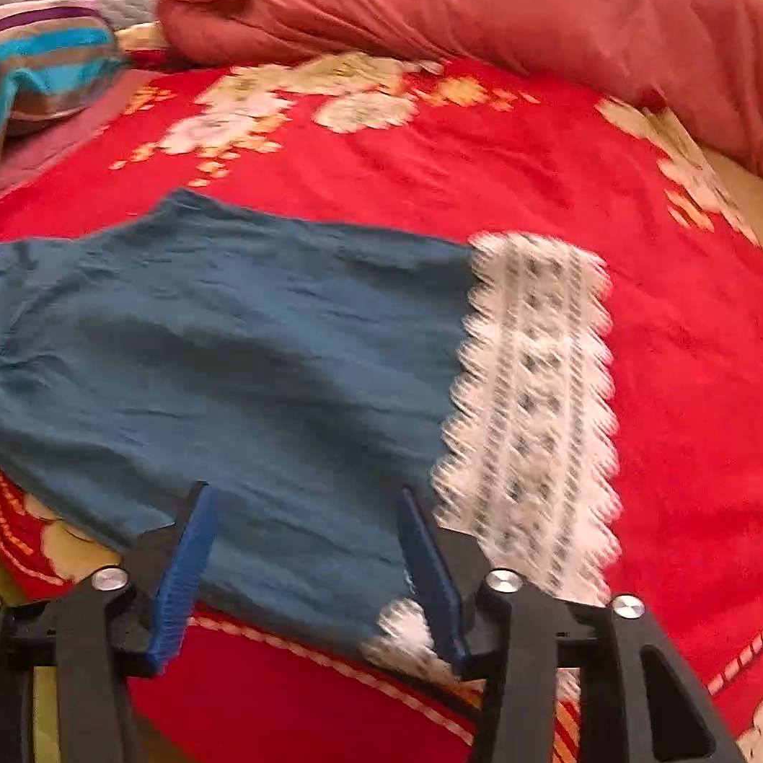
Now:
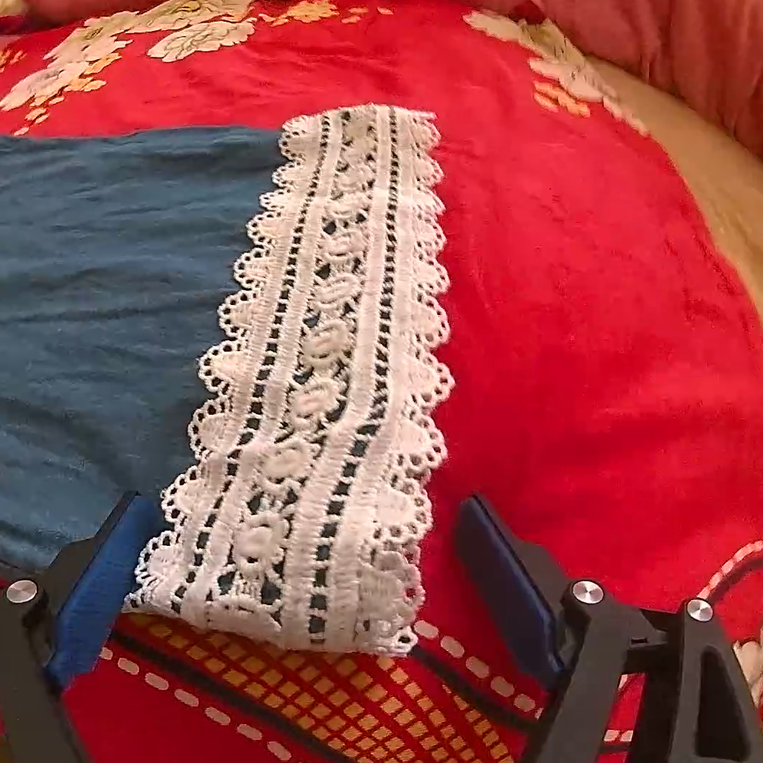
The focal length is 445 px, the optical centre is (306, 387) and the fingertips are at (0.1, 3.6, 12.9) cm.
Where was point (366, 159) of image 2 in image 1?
[554, 302]
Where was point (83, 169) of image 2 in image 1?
[285, 255]
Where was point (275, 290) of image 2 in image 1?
[490, 418]
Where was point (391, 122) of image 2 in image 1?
[571, 264]
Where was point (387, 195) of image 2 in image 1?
[572, 338]
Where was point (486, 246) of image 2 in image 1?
[633, 372]
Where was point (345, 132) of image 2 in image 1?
[532, 264]
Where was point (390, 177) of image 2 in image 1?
[572, 318]
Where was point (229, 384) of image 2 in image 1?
[458, 495]
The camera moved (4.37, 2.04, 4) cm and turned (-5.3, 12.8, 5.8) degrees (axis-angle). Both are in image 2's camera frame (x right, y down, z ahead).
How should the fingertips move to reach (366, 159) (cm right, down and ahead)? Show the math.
Match in image 1: (554, 302)
Lens distortion: too large to triangulate
Depth ≈ 15.6 cm
Right of the camera ≈ 2.3 cm
Down from the camera ≈ -8.9 cm
From the fingertips = (right, down, depth) − fingertips = (2.3, -8.9, 15.6) − (0.1, 3.6, 12.9) = (2.2, -12.5, 2.7) cm
Is that point where the fingertips would close? no
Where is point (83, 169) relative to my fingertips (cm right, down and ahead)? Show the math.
Match in image 1: (285, 255)
Lens distortion: too large to triangulate
Depth ≈ 19.6 cm
Right of the camera ≈ -12.0 cm
Down from the camera ≈ -11.7 cm
From the fingertips = (right, down, depth) − fingertips = (-12.0, -11.7, 19.6) − (0.1, 3.6, 12.9) = (-12.1, -15.3, 6.7) cm
Is that point where the fingertips would close? no
